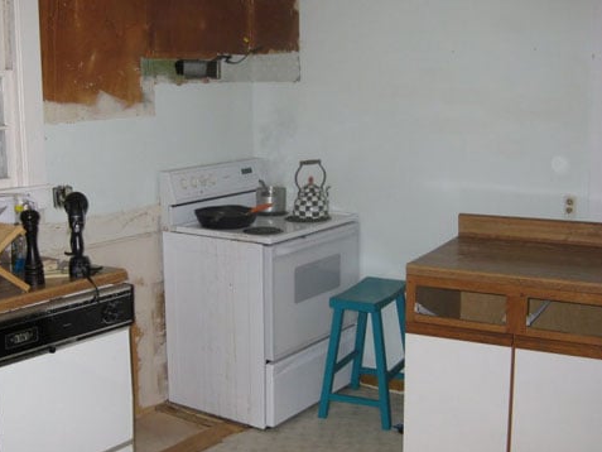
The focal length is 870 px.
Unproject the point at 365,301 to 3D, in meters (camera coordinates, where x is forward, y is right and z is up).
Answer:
(4.15, 0.30, -0.36)

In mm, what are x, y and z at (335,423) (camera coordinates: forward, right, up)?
(4237, 165, -958)

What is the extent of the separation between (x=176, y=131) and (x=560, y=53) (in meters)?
1.87

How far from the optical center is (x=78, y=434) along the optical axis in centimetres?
320

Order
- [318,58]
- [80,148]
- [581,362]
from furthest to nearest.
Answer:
[318,58] > [80,148] > [581,362]

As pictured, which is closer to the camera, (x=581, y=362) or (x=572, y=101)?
(x=581, y=362)

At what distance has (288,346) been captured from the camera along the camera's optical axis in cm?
419

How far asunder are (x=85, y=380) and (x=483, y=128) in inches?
87.4

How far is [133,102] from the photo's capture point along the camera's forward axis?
13.5 feet

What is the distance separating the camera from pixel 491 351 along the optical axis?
3331mm

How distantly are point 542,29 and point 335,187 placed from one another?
1.33 metres

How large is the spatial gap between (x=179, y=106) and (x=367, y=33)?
3.38ft

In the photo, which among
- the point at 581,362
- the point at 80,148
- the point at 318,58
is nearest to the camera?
the point at 581,362

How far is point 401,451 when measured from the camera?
392 centimetres

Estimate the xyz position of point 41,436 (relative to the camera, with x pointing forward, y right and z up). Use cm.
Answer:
(306, -92, -75)

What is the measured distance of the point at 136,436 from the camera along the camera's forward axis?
4087mm

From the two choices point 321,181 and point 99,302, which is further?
point 321,181

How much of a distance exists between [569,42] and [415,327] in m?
1.51

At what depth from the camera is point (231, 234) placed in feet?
13.4

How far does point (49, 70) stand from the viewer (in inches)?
146

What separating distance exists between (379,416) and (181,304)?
1.13m

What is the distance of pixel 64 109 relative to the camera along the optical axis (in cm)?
379

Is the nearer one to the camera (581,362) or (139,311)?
(581,362)
